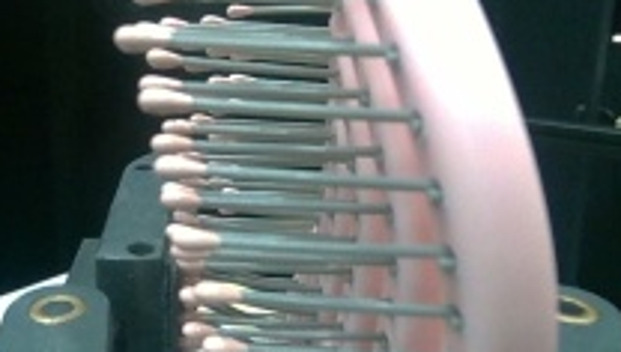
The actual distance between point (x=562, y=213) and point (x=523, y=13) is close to 49 cm.
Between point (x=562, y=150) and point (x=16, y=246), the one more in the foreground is point (x=562, y=150).
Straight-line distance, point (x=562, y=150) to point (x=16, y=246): 103 cm.
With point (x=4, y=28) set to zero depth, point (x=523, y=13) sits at 52 cm.
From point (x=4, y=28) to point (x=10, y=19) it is 2 cm.
